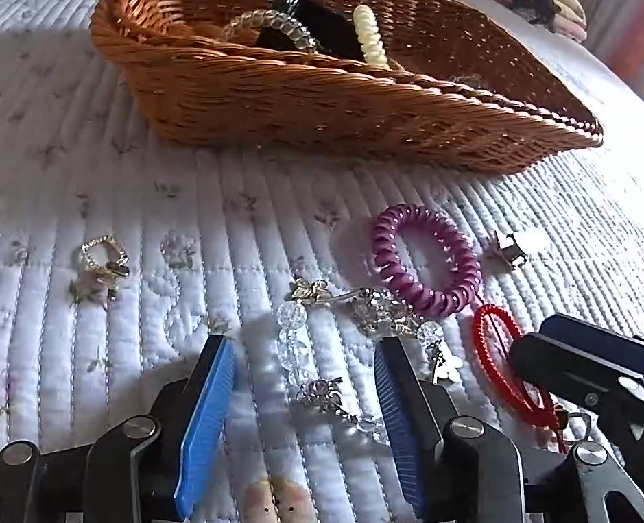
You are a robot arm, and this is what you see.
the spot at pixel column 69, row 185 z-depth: 14.7 cm
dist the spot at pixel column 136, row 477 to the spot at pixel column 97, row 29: 13.9 cm
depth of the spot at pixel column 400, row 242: 18.6 cm
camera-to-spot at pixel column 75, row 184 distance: 14.8 cm
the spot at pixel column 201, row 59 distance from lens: 12.2 cm
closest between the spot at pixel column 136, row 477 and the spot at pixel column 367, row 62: the spot at pixel column 136, row 477
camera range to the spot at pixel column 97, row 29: 11.7 cm
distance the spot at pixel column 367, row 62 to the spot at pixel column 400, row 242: 9.2 cm
